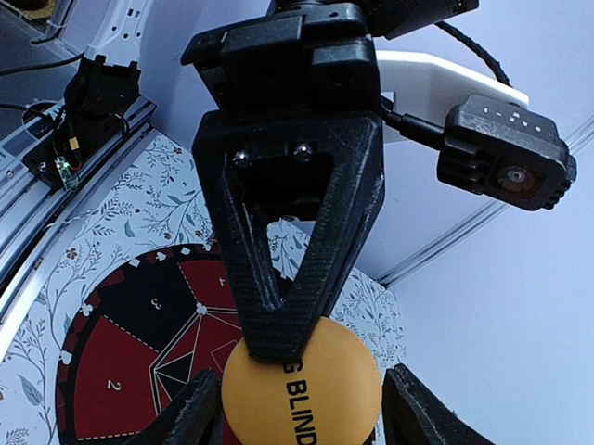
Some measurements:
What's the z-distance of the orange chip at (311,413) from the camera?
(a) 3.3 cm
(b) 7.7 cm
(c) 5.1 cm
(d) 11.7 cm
(b)
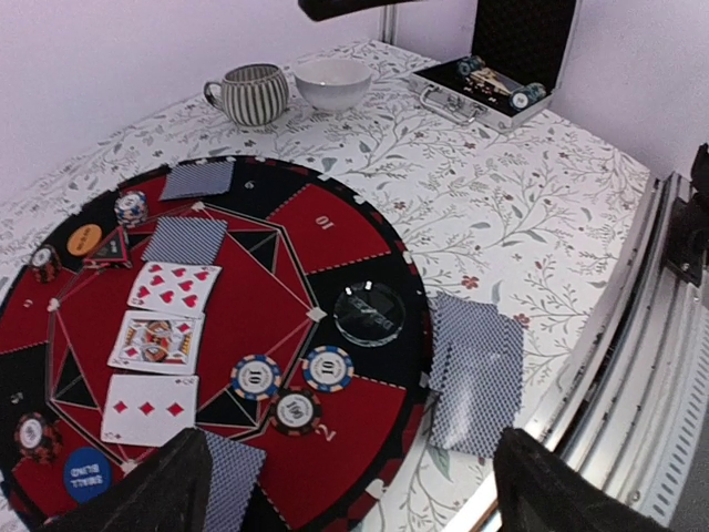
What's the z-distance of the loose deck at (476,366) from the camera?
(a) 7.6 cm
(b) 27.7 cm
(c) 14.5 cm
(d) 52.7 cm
(b)
